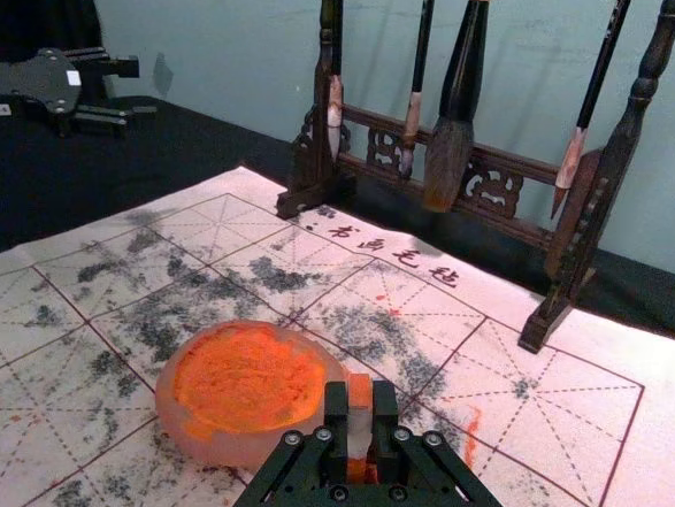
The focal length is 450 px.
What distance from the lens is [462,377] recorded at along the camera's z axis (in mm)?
275

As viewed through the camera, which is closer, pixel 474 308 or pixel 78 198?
pixel 474 308

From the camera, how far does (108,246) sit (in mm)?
391

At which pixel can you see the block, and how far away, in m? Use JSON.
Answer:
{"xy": [360, 430], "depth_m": 0.151}

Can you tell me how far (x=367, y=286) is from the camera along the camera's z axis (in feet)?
1.133

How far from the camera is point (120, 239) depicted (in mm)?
401

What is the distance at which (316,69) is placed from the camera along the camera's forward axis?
1.315 feet

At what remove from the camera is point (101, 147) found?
0.590 meters

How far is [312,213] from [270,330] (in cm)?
19.8

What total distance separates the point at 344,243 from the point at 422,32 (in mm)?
180

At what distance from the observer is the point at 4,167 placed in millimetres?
523

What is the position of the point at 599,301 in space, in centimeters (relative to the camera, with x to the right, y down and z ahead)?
(19.7, 3.6, 33.8)

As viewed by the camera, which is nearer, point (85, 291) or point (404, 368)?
point (404, 368)

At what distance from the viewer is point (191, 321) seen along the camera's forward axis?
1.030 ft

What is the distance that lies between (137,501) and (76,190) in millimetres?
375

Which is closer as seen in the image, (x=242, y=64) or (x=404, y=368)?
(x=404, y=368)

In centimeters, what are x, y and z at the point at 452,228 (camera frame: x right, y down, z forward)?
(10.9, -2.4, 42.9)

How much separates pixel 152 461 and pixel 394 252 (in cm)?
23.9
